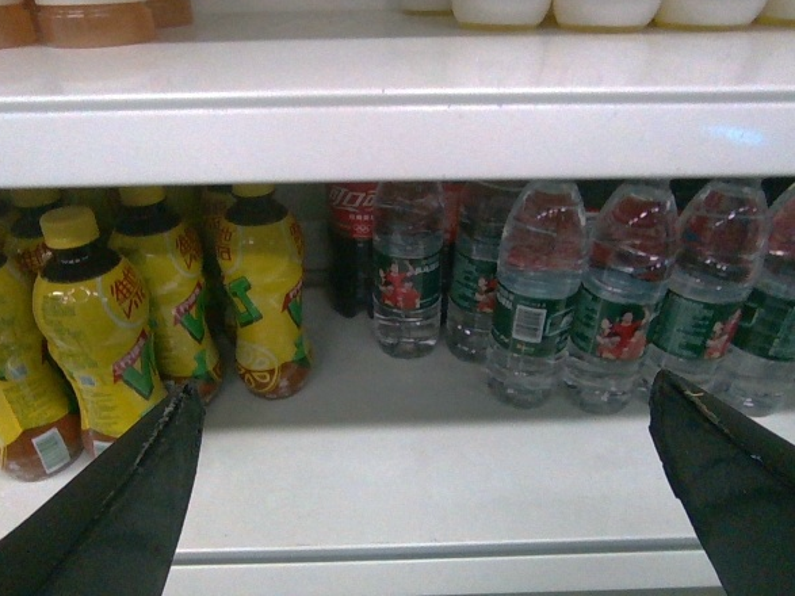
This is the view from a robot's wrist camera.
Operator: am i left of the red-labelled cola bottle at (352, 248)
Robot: Nope
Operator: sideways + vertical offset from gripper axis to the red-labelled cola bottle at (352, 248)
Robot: Left by 2.7 centimetres; down by 16.7 centimetres
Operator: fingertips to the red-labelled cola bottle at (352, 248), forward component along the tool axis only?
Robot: About 39.9 centimetres
